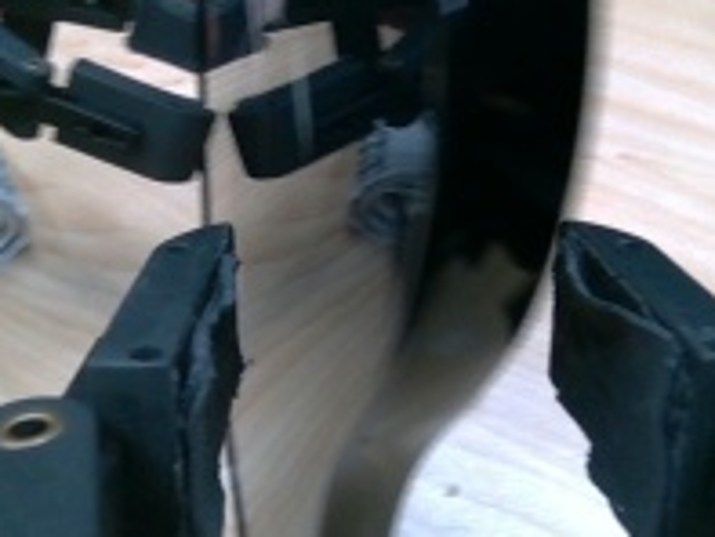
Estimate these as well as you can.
Please give distance of the point at 705,219 from the point at 5,226.
[A] 20 inches [B] 11 inches
Answer: B
What's the depth to the point at 553,444?
[A] 10 inches [B] 6 inches
Answer: A
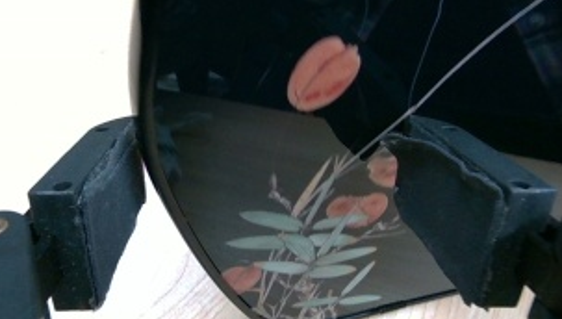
Please give distance of the point at 121,132 from the point at 499,264.
[A] 2 inches [B] 3 inches
Answer: B
What's the depth to the point at 362,303?
[A] 6 inches [B] 22 inches [C] 12 inches
Answer: A
